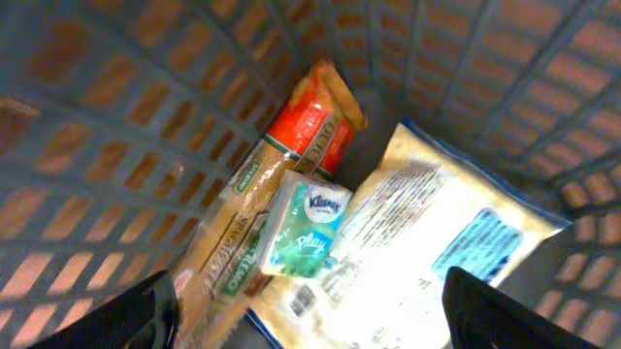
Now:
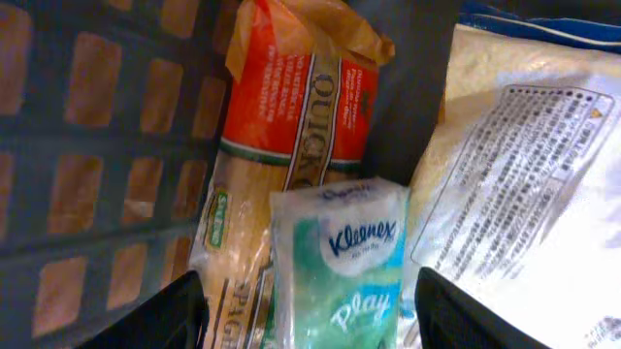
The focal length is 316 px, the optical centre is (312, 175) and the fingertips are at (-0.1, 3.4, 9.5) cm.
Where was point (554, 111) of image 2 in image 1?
[425, 176]
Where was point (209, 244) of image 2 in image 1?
[236, 188]
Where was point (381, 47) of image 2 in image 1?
[361, 120]
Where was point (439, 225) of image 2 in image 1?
[360, 217]
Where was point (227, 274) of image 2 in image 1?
[238, 210]
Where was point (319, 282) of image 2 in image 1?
[298, 216]
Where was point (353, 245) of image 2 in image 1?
[319, 206]
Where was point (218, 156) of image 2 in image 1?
[261, 142]
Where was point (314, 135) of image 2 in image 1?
[315, 150]
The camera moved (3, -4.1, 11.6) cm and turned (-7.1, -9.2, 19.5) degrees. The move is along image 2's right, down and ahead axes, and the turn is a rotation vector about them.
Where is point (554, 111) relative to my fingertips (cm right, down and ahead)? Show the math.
In image 1: (425, 176)
Lens distortion: small
With the camera's turn undone = (425, 176) rotated by (7.1, 9.2, -19.5) degrees = (474, 85)
Shift in x = 474 - 554 = -80 px
Pixels from centre = 474 - 312 = 162 px
Depth = (focal length · move right - pixels from centre · move ahead) / shift = (316 · 3 - 162 · 11.6) / (-80) = (948 - 1879.2) / (-80) = -931.2 / (-80) = 11.6 cm
Right of the camera = (x - centre x) · depth / focal length = (554 - 312) · 11.6 / 316 = 8.9 cm
Down from the camera = (y - centre y) · depth / focal length = (111 - 175) · 11.6 / 316 = -2.3 cm
From the fingertips = (right, down, depth) - fingertips = (8.9, -2.3, 11.6) - (-0.1, 3.4, 9.5) = (9.0, -5.7, 2.1) cm
If I closed now, would that point be between the fingertips? no
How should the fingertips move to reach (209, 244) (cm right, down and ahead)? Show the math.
In image 1: (236, 188)
Lens distortion: small
With the camera's turn undone = (236, 188) rotated by (7.1, 9.2, -19.5) degrees = (289, 165)
Shift in x = 289 - 209 = 80 px
Pixels from centre = 289 - 312 = -23 px
Depth = (focal length · move right - pixels from centre · move ahead) / shift = (316 · 3 - (-23) · 11.6) / 80 = (948 - (-266.8)) / 80 = 1214.8 / 80 = 15.2 cm
Right of the camera = (x - centre x) · depth / focal length = (209 - 312) · 15.2 / 316 = -5.0 cm
Down from the camera = (y - centre y) · depth / focal length = (244 - 175) · 15.2 / 316 = 3.3 cm
From the fingertips = (right, down, depth) - fingertips = (-5.0, 3.3, 15.2) - (-0.1, 3.4, 9.5) = (-4.9, -0.1, 5.7) cm
If I closed now, would that point be between the fingertips? no
